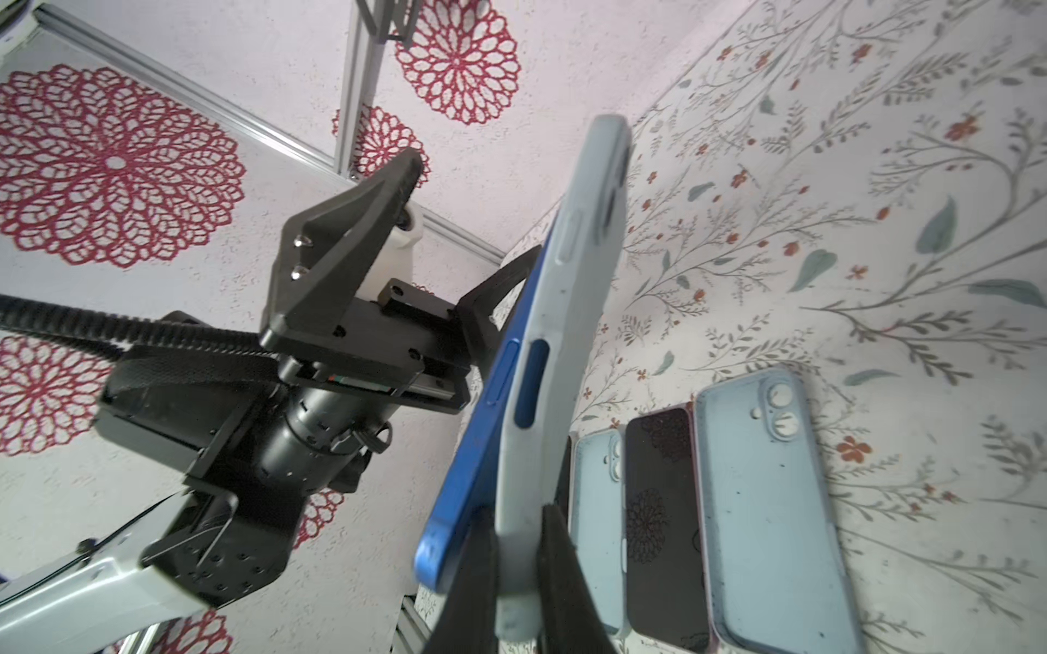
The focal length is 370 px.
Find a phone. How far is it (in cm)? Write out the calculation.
Location: (780, 584)
Opposite edges: (704, 535), (830, 507)
Size in the image = √((830 - 704)² + (535 - 507)²) = 129 px
Actual size ≈ 7.6 cm
Depth = focal length · actual size / size in the image = 370 · 7.6 / 129 = 21.8 cm
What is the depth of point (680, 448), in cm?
28.2
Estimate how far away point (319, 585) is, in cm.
64.4
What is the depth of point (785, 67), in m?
0.341
